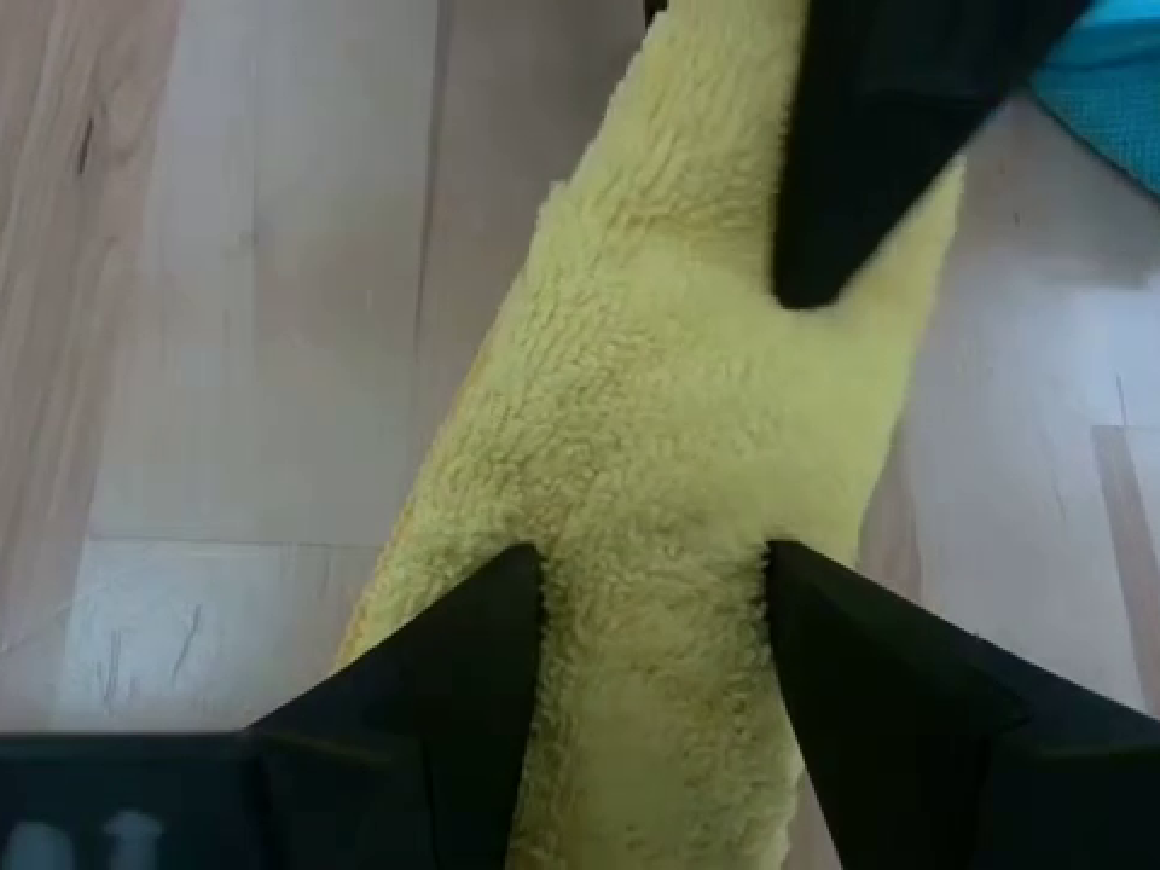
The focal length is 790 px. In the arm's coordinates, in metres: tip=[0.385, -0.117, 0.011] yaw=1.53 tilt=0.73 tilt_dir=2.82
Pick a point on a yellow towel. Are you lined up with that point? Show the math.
Yellow towel: at (668, 431)
Going straight down, the gripper lands at: (645, 579)
Error right in the picture ≈ 0.003 m
Error up in the picture ≈ 0.021 m
Picture right, in the arm's axes = (cos(yaw), sin(yaw)) = (cos(1.53), sin(1.53)) = (0.041, 0.999)
Picture up, in the arm's axes = (-sin(yaw), cos(yaw)) = (-0.999, 0.041)
Move = error right × picture right + error up × picture up = 0.003 × (0.041, 0.999) + 0.021 × (-0.999, 0.041) = (-0.021, 0.004) m
New position = tip + move = (0.385, -0.117) + (-0.021, 0.004) = (0.364, -0.113) m
Distance to move = √((-0.021)² + 0.004²) = 0.021 m
Lined up (within 0.02 m)? 0.021 ≥ 0.02, so no
